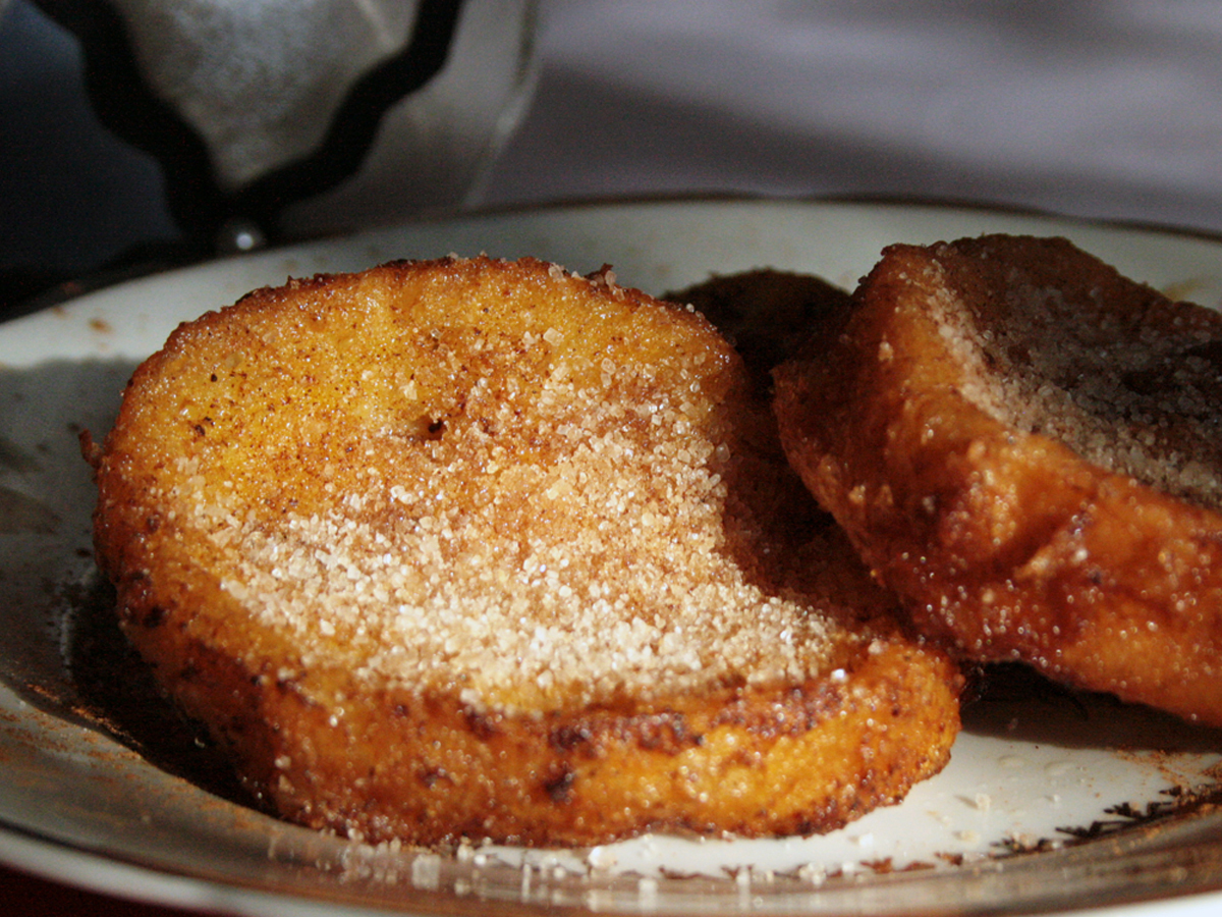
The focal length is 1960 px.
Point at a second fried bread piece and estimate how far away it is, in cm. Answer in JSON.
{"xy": [502, 570], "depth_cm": 17.7}
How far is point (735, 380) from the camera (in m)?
0.192
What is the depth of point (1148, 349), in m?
0.198
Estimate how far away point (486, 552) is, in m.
0.178
